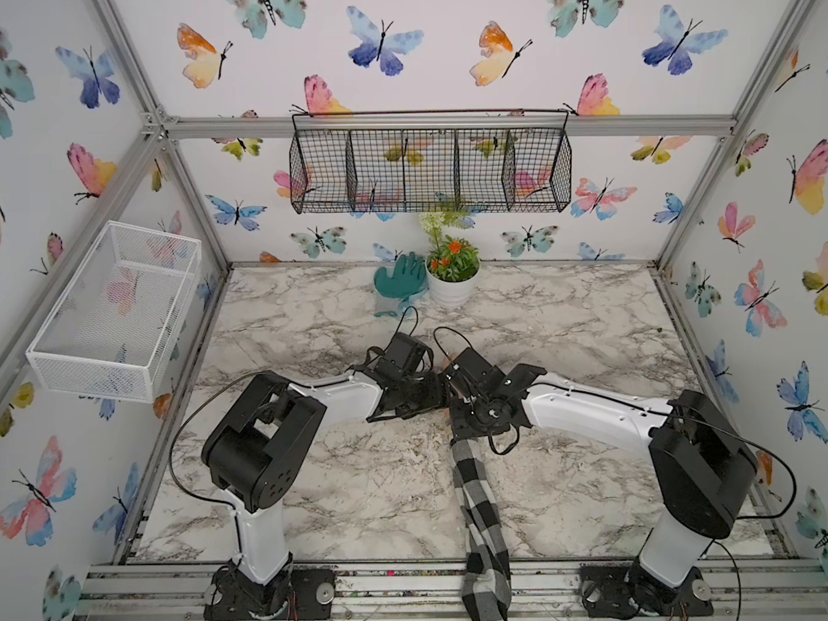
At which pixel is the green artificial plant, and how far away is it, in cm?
(452, 258), 100.1 cm
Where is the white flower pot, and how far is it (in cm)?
(446, 293), 109.0 cm
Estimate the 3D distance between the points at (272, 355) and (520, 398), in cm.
64.7
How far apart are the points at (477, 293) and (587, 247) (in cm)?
33.4
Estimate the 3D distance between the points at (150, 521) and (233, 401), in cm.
25.6
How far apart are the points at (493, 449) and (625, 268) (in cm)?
73.3
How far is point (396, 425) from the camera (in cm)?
94.3
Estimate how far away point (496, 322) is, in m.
1.117
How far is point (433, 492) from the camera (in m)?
0.862
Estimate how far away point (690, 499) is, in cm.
46.9
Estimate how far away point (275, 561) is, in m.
0.633
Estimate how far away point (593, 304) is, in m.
1.154
